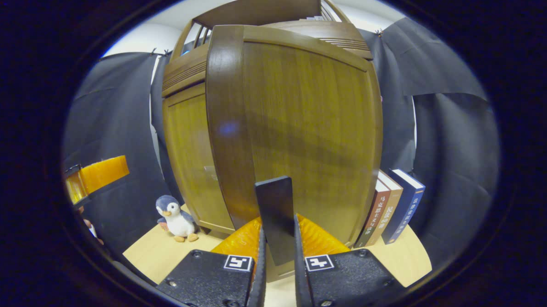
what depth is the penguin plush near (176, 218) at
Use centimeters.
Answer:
The penguin plush near (176, 218) sits about 43.1 cm away.
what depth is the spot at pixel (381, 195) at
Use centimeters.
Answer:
The spot at pixel (381, 195) sits about 29.5 cm away.
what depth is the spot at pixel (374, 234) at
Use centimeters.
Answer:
The spot at pixel (374, 234) sits about 34.0 cm away.
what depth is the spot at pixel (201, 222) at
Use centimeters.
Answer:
The spot at pixel (201, 222) sits about 44.8 cm away.
